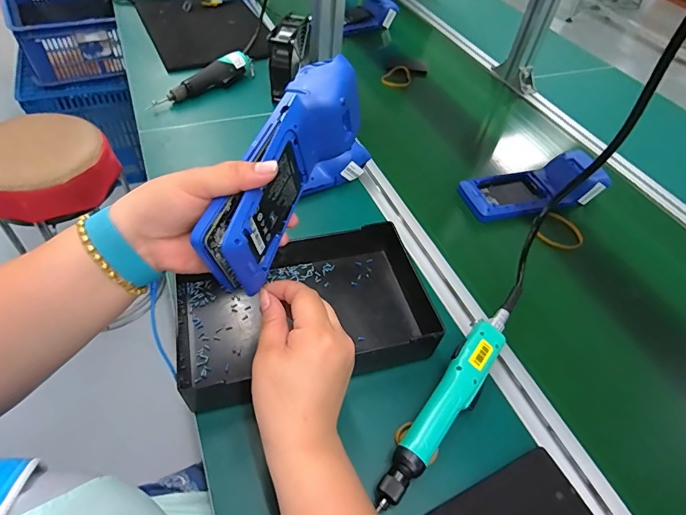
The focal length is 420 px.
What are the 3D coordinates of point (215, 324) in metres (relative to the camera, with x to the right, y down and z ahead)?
(-0.139, 0.073, 0.459)

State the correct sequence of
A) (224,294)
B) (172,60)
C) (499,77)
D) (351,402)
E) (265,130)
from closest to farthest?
(265,130) < (351,402) < (224,294) < (172,60) < (499,77)

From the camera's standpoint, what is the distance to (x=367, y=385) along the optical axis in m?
0.429

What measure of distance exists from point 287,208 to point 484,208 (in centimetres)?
34.8

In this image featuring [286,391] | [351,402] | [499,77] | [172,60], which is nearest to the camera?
[286,391]

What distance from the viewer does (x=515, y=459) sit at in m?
0.391

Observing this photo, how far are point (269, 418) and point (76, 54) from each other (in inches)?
61.32

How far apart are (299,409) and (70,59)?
5.165ft

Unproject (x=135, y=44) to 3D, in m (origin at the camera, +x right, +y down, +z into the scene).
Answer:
(-0.447, -0.459, 0.905)

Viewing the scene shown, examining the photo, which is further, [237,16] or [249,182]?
[237,16]

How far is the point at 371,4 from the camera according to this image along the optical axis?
104.8cm

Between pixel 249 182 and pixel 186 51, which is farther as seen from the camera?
pixel 186 51

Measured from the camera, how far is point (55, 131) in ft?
3.282

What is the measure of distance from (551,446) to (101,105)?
5.586 ft

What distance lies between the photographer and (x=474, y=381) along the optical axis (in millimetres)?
409

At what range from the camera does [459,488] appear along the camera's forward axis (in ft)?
1.226

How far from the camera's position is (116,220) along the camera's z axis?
297 millimetres

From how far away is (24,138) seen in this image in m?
0.981

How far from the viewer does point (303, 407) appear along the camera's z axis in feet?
0.953

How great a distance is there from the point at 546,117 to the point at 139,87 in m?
0.821

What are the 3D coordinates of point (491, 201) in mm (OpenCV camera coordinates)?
(225, -85, 636)

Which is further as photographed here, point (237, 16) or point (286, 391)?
point (237, 16)

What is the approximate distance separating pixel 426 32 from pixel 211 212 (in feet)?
3.949
